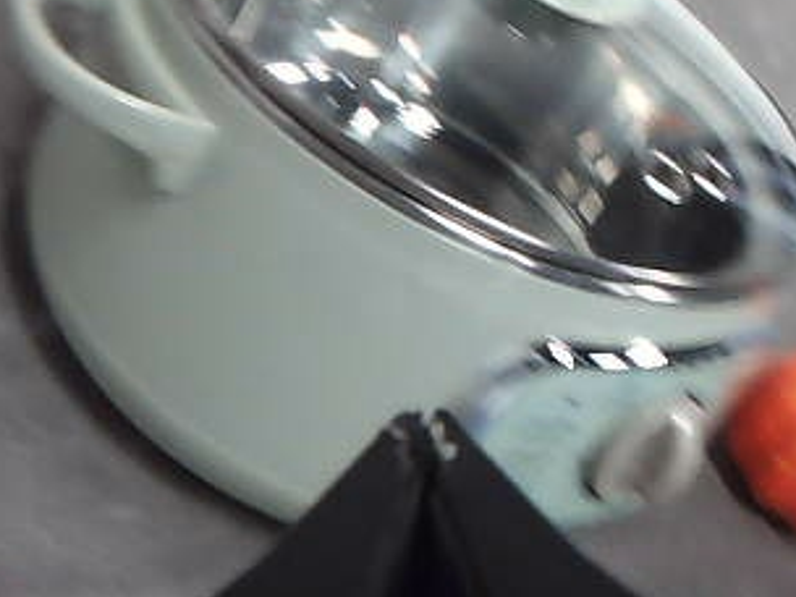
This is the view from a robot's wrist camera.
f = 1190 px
Question: What distance is the knob located at (650, 459) from the camera at in m? Reply in plain English.
Answer: The picture puts the knob located at (650, 459) at a depth of 0.336 m.

Question: How wide is the knob located at (650, 459) from the gripper's point of view in m? Reply in plain English.
Answer: A gripper closing on the knob located at (650, 459) needs an opening of about 0.038 m.

Question: At what distance from the camera does the pot appear in m? Reply in plain English.
Answer: The pot lies at roughly 0.296 m from the camera.

